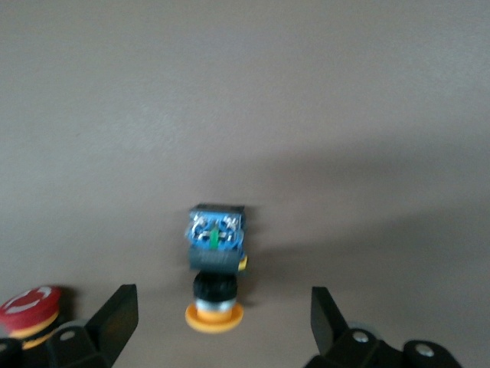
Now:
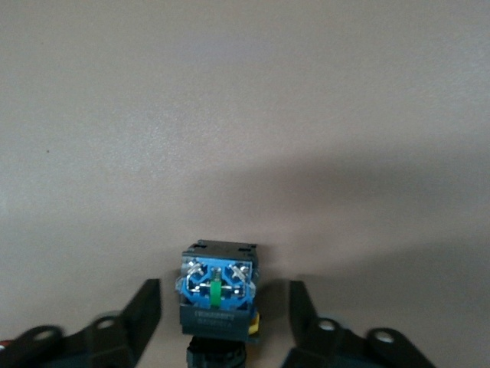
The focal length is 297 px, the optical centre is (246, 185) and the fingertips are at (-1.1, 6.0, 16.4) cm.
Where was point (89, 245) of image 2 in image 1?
[113, 209]
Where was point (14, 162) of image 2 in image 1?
[49, 143]
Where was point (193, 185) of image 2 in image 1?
[196, 160]
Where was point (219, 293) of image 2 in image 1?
[217, 239]
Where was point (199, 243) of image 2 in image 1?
[201, 204]
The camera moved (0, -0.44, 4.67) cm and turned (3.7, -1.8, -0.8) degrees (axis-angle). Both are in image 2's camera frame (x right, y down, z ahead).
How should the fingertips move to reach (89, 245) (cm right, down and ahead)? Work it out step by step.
Match in image 1: (113, 209)
Lens distortion: small
Without the rotation = (113, 209) rotated by (-3.7, 1.8, 0.8) degrees = (123, 226)
Parallax in x = 123 − 89 = 34 px
Pixels from centre = 123 − 246 = -123 px
Depth = (focal length × move right − pixels from centre × move ahead) ÷ parallax = (297 × 0 − (-123) × 4.67) ÷ 34 = (0 − (-574.41)) ÷ 34 = 574.41 ÷ 34 = 16.9 cm
Right of the camera = (x − centre x) × depth ÷ focal length = (89 − 246) × 16.9 ÷ 297 = -8.9 cm
Down from the camera = (y − centre y) × depth ÷ focal length = (245 − 185) × 16.9 ÷ 297 = 3.4 cm
Offset = (right, down, depth) − fingertips = (-8.9, 3.4, 16.9) − (-1.1, 6.0, 16.4) = (-7.8, -2.6, 0.5) cm
Would closing now pinch that exact spot? no
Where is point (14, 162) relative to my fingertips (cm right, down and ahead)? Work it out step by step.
Match in image 1: (49, 143)
Lens distortion: small
Without the rotation = (49, 143) rotated by (-3.7, 1.8, 0.8) degrees = (64, 160)
Parallax in x = 64 − 14 = 50 px
Pixels from centre = 64 − 246 = -182 px
Depth = (focal length × move right − pixels from centre × move ahead) ÷ parallax = (297 × 0 − (-182) × 4.67) ÷ 50 = (0 − (-849.94)) ÷ 50 = 849.94 ÷ 50 = 17.0 cm
Right of the camera = (x − centre x) × depth ÷ focal length = (14 − 246) × 17.0 ÷ 297 = -13.3 cm
Down from the camera = (y − centre y) × depth ÷ focal length = (162 − 185) × 17.0 ÷ 297 = -1.3 cm
Offset = (right, down, depth) − fingertips = (-13.3, -1.3, 17.0) − (-1.1, 6.0, 16.4) = (-12.2, -7.3, 0.6) cm
Would closing now pinch that exact spot? no
